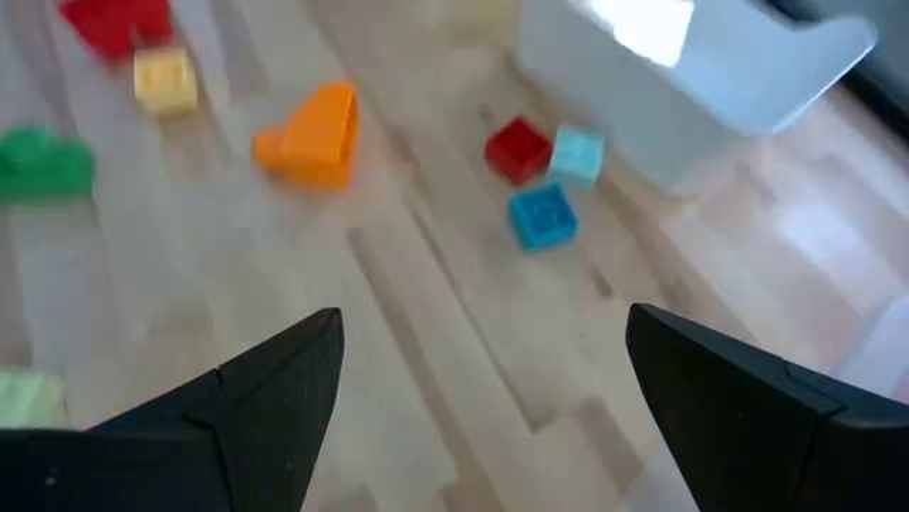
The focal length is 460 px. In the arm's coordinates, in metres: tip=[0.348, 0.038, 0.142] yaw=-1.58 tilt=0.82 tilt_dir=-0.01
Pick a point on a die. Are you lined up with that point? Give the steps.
Die: pixel (165, 84)
Spot straight below the gripper: (473, 415)
Offset right in the image ≈ -0.200 m
Offset up in the image ≈ 0.202 m
Image right, in the arm's axes = (cos(yaw), sin(yaw)) = (cos(-1.58), sin(-1.58)) = (-0.009, -1.000)
Image up, in the arm's axes = (-sin(yaw), cos(yaw)) = (1.000, -0.009)
Move = offset right * image right + offset up * image up = -0.200 * (-0.009, -1.000) + 0.202 * (1.000, -0.009) = (0.204, 0.198) m
Goal = tip + move = (0.348, 0.038) + (0.204, 0.198) = (0.552, 0.236) m
Length of the move = sqrt(0.204^2 + 0.198^2) = 0.284 m
Lined up (within 0.02 m)? 0.284 >= 0.02, so no
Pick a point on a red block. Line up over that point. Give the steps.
Red block: pixel (519, 148)
Spot straight below the gripper: (473, 415)
Offset right in the image ≈ 0.033 m
Offset up in the image ≈ 0.160 m
Image right, in the arm's axes = (cos(yaw), sin(yaw)) = (cos(-1.58), sin(-1.58)) = (-0.009, -1.000)
Image up, in the arm's axes = (-sin(yaw), cos(yaw)) = (1.000, -0.009)
Move = offset right * image right + offset up * image up = 0.033 * (-0.009, -1.000) + 0.160 * (1.000, -0.009) = (0.160, -0.034) m
Goal = tip + move = (0.348, 0.038) + (0.160, -0.034) = (0.508, 0.004) m
Length of the move = sqrt(0.160^2 + (-0.034)^2) = 0.164 m
Already lined up (within 0.02 m)? 0.164 >= 0.02, so no
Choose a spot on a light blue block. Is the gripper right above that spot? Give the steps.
Light blue block: pixel (575, 164)
Spot straight below the gripper: (473, 415)
Offset right in the image ≈ 0.069 m
Offset up in the image ≈ 0.151 m
Image right, in the arm's axes = (cos(yaw), sin(yaw)) = (cos(-1.58), sin(-1.58)) = (-0.009, -1.000)
Image up, in the arm's axes = (-sin(yaw), cos(yaw)) = (1.000, -0.009)
Move = offset right * image right + offset up * image up = 0.069 * (-0.009, -1.000) + 0.151 * (1.000, -0.009) = (0.150, -0.070) m
Goal = tip + move = (0.348, 0.038) + (0.150, -0.070) = (0.498, -0.032) m
Length of the move = sqrt(0.150^2 + (-0.070)^2) = 0.166 m
Lined up (within 0.02 m)? 0.166 >= 0.02, so no
